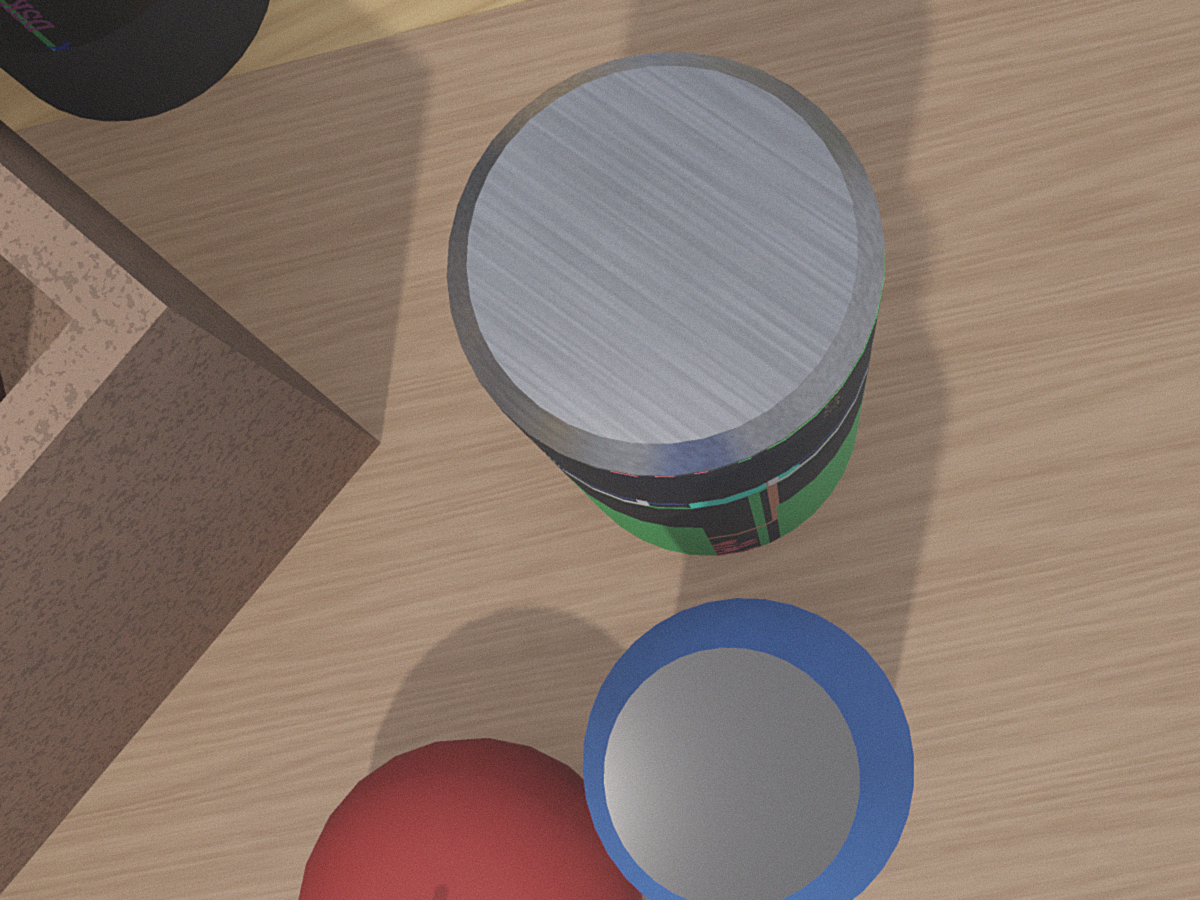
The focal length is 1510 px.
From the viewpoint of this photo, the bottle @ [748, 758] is 177 mm away.
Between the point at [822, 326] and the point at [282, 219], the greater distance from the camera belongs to the point at [282, 219].
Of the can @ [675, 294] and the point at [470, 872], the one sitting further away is the point at [470, 872].
